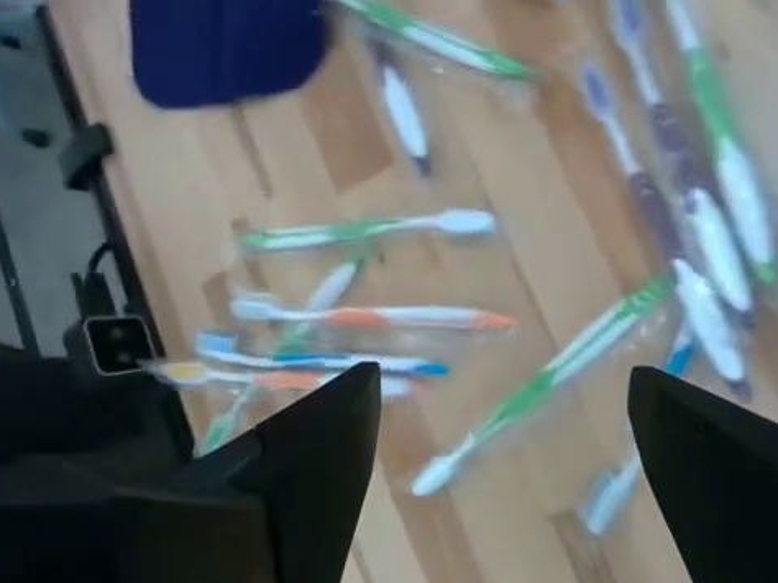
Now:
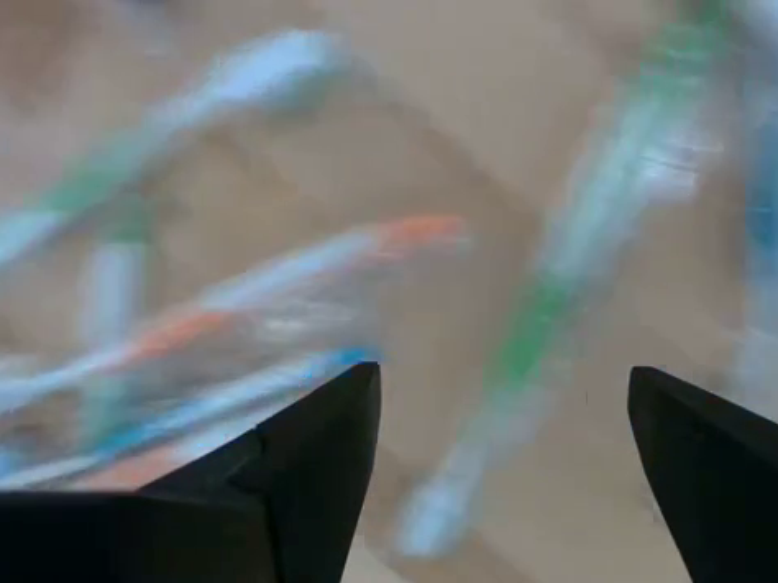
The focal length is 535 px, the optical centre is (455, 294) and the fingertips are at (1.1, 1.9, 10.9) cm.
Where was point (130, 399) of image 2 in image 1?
[308, 340]
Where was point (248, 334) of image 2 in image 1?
[388, 334]
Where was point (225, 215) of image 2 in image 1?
[407, 274]
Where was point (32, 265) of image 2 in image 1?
[301, 254]
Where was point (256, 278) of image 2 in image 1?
[405, 309]
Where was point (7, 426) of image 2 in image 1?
[240, 326]
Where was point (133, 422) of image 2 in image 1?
[303, 353]
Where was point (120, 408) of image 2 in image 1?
[300, 342]
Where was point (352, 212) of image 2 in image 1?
[467, 298]
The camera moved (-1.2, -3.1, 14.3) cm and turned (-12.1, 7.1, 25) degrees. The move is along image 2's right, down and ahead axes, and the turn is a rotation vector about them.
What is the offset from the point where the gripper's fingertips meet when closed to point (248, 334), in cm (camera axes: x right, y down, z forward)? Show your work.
Match in image 1: (388, 334)
Lens distortion: small
Without the rotation = (388, 334) rotated by (12.1, -7.1, -25) degrees = (320, 263)
Disparity in x = 320 - 248 = 72 px
Pixels from centre = 320 - 455 = -135 px
Depth = (focal length * move right - pixels from centre * move ahead) / disparity = (535 * (-1.2) - (-135) * 14.3) / 72 = (-642 - (-1930.5)) / 72 = 1288.5 / 72 = 17.9 cm
Right of the camera = (x - centre x) * depth / focal length = (248 - 455) * 17.9 / 535 = -6.9 cm
Down from the camera = (y - centre y) * depth / focal length = (334 - 294) * 17.9 / 535 = 1.3 cm
Offset = (right, down, depth) - fingertips = (-6.9, 1.3, 17.9) - (1.1, 1.9, 10.9) = (-8.0, -0.6, 7.0) cm
Between the fingers? no
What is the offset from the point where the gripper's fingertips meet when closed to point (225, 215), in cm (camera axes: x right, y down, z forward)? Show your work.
Match in image 1: (407, 274)
Lens distortion: small
Without the rotation = (407, 274) rotated by (12.1, -7.1, -25) degrees = (310, 199)
Disparity in x = 310 - 225 = 85 px
Pixels from centre = 310 - 455 = -145 px
Depth = (focal length * move right - pixels from centre * move ahead) / disparity = (535 * (-1.2) - (-145) * 14.3) / 85 = (-642 - (-2073.5)) / 85 = 1431.5 / 85 = 16.8 cm
Right of the camera = (x - centre x) * depth / focal length = (225 - 455) * 16.8 / 535 = -7.2 cm
Down from the camera = (y - centre y) * depth / focal length = (215 - 294) * 16.8 / 535 = -2.5 cm
Offset = (right, down, depth) - fingertips = (-7.2, -2.5, 16.8) - (1.1, 1.9, 10.9) = (-8.3, -4.4, 5.9) cm
Between the fingers? no
